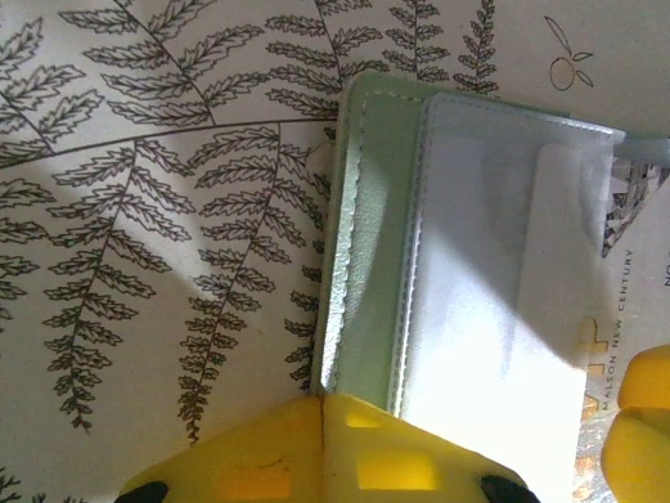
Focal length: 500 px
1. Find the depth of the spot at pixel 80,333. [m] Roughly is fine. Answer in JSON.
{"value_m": 0.08}
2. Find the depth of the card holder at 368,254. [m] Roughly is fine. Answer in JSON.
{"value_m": 0.09}
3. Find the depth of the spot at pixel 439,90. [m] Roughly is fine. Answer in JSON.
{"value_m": 0.10}
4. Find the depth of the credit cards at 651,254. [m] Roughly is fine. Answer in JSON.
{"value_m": 0.13}
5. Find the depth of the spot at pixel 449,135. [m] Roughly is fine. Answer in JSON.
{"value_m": 0.10}
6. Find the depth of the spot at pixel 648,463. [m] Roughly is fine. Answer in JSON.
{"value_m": 0.09}
